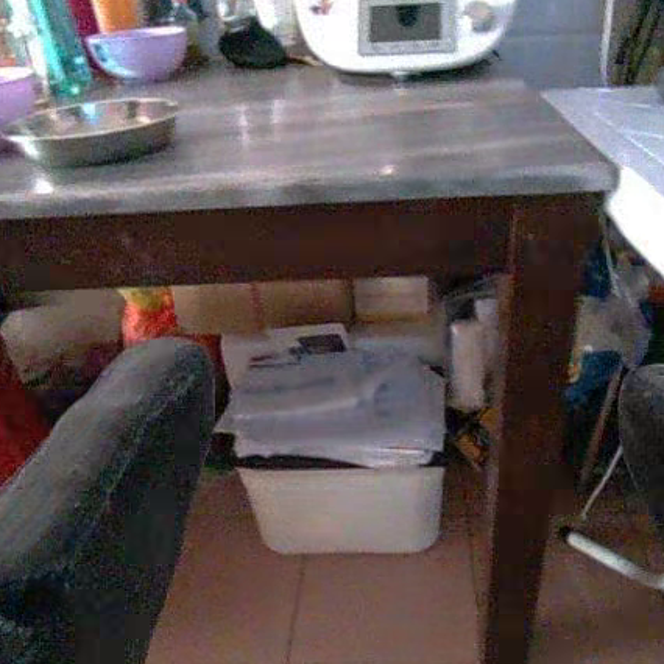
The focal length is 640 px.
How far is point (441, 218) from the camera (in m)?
0.452
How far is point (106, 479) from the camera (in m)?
0.065
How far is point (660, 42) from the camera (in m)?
0.765
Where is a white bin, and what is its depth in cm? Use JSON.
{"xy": [342, 505], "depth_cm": 95.3}
